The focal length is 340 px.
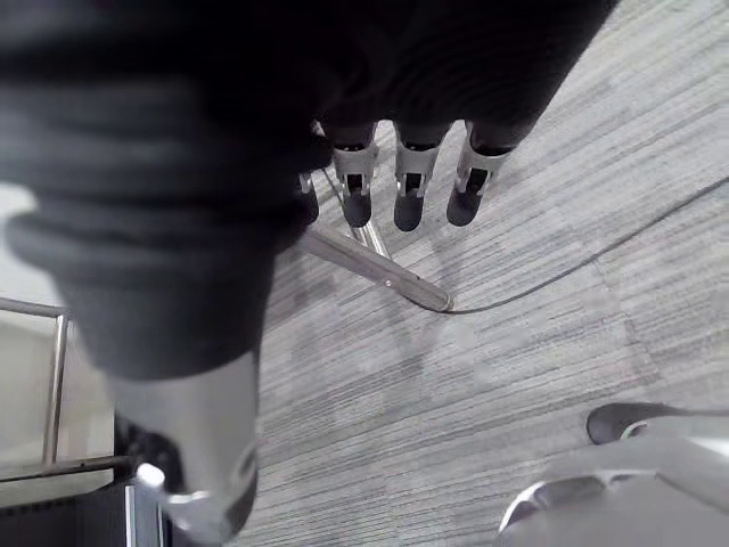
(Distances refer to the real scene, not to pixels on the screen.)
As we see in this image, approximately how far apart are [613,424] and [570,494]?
0.342 m

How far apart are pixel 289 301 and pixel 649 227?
2.325 ft

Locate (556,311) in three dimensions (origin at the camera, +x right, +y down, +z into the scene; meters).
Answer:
(0.318, 0.041, 0.545)

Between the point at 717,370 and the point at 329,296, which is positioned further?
the point at 329,296

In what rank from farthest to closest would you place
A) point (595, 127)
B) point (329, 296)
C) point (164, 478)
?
point (329, 296)
point (595, 127)
point (164, 478)

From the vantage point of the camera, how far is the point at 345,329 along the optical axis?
75.1 cm

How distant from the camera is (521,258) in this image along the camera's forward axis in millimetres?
596

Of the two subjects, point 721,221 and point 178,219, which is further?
point 721,221

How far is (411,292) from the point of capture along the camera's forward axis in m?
0.506

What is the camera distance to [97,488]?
87.2 cm

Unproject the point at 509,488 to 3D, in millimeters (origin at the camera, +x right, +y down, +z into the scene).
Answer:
(231, 303, 514)

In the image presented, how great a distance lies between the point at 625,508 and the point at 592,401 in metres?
0.371

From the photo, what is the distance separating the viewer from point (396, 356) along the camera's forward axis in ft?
2.199

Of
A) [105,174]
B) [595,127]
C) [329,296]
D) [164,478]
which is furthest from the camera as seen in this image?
[329,296]

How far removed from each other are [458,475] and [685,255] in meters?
0.464

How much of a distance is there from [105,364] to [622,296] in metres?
0.621

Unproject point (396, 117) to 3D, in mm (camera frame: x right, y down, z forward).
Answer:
(10, -39, 79)

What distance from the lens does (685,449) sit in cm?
20.4

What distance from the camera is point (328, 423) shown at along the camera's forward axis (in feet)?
2.328

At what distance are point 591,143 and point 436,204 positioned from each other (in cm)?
27.7

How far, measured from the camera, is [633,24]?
59.1cm

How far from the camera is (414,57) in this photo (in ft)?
0.209

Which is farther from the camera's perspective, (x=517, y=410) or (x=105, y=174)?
(x=517, y=410)
